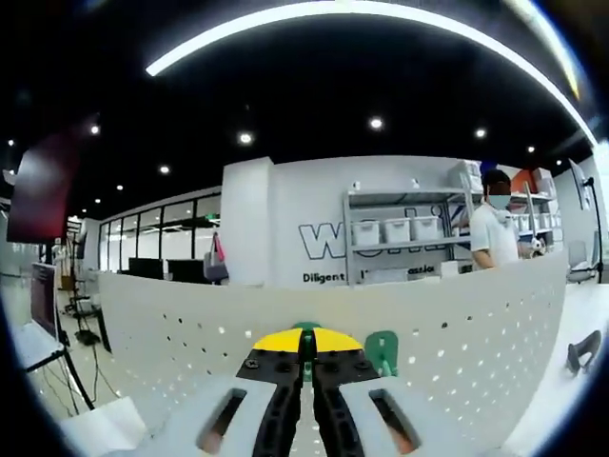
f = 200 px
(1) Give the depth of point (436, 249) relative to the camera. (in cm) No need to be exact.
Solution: 226 centimetres or so.
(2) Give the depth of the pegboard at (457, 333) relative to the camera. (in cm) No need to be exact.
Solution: 11 centimetres or so.
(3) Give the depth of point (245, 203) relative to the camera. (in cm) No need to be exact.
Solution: 254 centimetres or so.
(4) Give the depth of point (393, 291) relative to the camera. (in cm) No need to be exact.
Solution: 13 centimetres or so.
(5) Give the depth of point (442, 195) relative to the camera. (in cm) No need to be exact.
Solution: 202 centimetres or so.
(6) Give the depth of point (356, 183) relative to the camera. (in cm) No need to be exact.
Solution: 203 centimetres or so.
